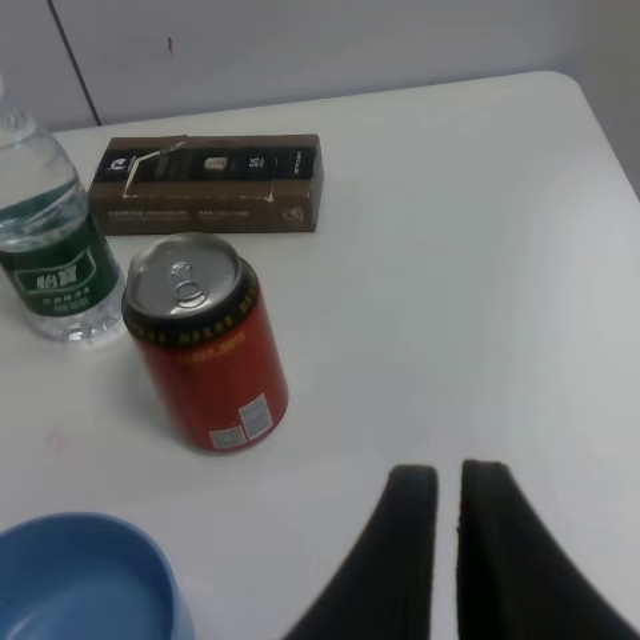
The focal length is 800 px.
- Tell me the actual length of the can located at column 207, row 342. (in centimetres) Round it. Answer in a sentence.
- At its longest, the can located at column 207, row 342 measures roughly 12 cm.
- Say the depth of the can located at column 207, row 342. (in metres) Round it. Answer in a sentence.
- The can located at column 207, row 342 sits 0.38 m from the camera.
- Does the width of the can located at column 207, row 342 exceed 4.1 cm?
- yes
